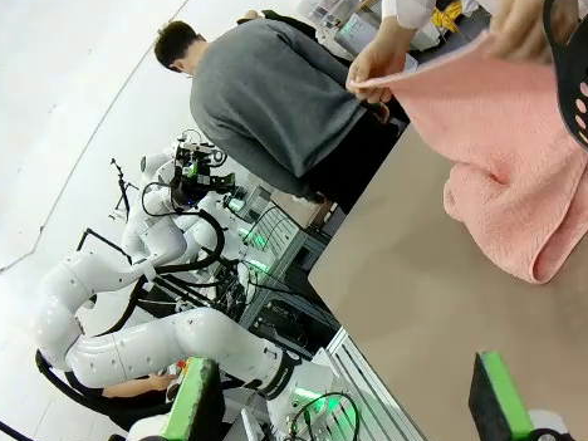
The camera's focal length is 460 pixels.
1. Please tell me the depth of the spot at pixel 532,368 as seen from the camera. Answer in feet. Just the number.
1.5
2. Please tell me the depth of the spot at pixel 285,359 as seen from the camera. Answer in feet. Just the number.
3.4
3. Please tell me the depth of the spot at pixel 387,243 as seen from the camera. Answer in feet. Just the number.
3.0
